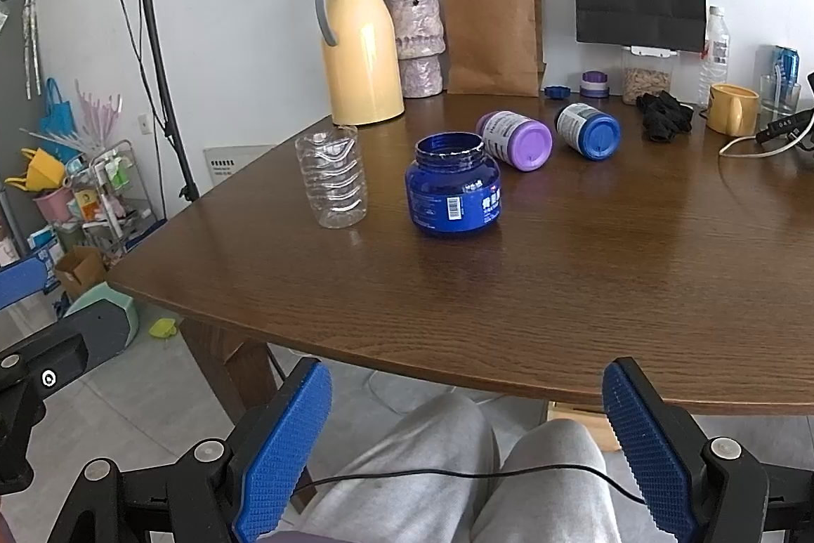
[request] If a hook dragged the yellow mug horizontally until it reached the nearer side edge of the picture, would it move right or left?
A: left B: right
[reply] B: right
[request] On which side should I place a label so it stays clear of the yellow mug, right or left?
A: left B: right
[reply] A: left
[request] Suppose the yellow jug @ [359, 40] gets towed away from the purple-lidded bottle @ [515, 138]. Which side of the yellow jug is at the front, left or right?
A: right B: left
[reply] B: left
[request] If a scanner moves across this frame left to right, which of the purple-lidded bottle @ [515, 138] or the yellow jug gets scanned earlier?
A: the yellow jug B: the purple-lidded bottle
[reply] A: the yellow jug
